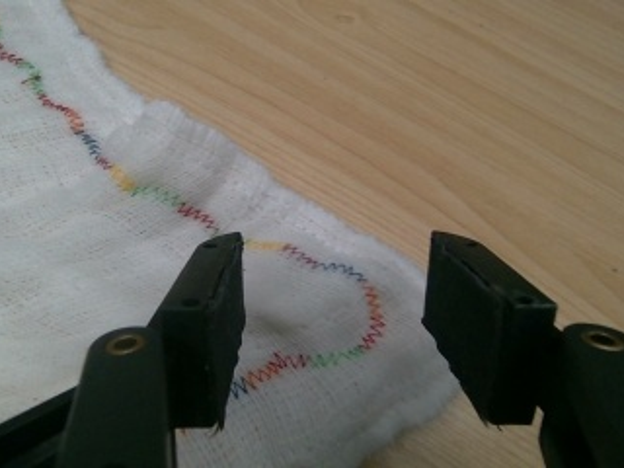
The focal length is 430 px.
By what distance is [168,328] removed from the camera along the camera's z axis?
0.218ft

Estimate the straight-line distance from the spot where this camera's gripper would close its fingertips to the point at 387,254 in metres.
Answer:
0.024

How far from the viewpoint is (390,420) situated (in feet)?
0.389

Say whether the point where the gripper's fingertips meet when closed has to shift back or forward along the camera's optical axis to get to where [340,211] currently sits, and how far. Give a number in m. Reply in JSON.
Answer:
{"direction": "forward", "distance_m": 0.037}

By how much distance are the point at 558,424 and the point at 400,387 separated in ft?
0.203

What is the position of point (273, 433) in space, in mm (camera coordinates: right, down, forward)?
(-8, 43, 91)

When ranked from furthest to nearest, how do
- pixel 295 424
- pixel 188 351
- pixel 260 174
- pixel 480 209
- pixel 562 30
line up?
pixel 562 30, pixel 480 209, pixel 260 174, pixel 295 424, pixel 188 351

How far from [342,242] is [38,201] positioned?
0.094 m

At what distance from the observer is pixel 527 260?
157mm

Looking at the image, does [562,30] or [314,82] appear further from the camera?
[562,30]

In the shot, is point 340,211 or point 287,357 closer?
point 287,357

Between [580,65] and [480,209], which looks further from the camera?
[580,65]

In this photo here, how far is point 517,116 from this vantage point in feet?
0.644

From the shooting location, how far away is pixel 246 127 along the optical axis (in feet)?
0.520

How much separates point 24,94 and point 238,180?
0.271 ft

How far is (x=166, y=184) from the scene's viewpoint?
13.9 centimetres

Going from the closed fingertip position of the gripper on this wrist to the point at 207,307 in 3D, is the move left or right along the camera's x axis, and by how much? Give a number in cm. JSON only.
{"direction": "left", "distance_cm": 2.2}

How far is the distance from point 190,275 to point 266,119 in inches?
3.89

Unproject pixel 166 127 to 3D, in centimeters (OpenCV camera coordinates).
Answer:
(-5.2, -3.8, 14.9)

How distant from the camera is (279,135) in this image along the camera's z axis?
0.160 metres

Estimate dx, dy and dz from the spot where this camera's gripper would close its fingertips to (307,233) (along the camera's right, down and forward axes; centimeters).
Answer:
(-0.7, -0.7, 1.8)

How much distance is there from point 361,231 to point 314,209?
18 millimetres

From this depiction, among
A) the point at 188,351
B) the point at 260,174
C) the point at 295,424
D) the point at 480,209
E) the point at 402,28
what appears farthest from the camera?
the point at 402,28

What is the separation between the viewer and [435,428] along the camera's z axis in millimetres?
121

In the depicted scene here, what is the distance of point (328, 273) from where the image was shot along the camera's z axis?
0.391 ft

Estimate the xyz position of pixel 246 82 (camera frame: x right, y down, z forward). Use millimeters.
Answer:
(-26, -61, 169)

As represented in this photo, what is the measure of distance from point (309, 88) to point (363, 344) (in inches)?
4.43
